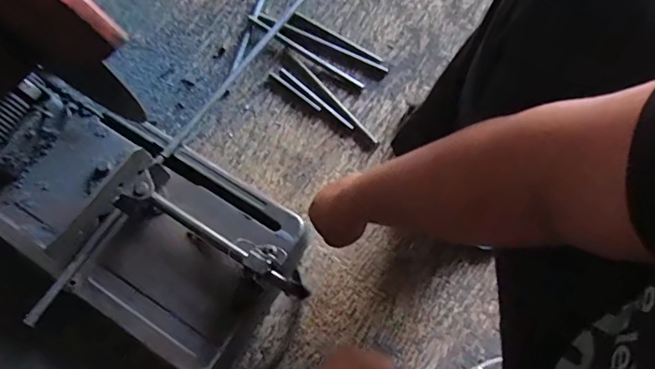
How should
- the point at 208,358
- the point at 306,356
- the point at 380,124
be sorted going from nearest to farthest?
the point at 208,358 < the point at 306,356 < the point at 380,124

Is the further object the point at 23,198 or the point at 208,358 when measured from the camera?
the point at 23,198

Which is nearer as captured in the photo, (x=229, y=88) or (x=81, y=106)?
(x=81, y=106)

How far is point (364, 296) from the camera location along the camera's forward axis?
687 millimetres

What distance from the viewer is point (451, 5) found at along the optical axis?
859 mm

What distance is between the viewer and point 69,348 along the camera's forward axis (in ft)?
2.16

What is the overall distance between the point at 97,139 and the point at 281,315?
1.242 feet

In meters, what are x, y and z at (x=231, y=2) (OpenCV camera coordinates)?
(-0.176, -0.334, 0.858)

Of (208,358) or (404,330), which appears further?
(404,330)

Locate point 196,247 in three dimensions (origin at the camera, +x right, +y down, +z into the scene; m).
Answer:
(-0.178, 0.086, 0.635)

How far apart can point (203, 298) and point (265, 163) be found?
24.0cm

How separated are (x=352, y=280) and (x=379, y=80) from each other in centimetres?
34.4

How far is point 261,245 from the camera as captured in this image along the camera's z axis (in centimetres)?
63.1

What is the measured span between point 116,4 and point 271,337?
666mm

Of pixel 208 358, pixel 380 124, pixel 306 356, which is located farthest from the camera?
pixel 380 124

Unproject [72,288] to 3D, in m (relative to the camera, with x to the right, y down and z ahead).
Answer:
(-0.340, 0.138, 0.622)

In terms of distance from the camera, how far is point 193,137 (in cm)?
76.7

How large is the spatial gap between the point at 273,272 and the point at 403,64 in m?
0.44

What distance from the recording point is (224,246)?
61.1 centimetres

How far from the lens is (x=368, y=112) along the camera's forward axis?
31.05 inches

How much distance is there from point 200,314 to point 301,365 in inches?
6.22

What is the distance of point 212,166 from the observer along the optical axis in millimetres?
679

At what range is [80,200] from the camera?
0.66 metres
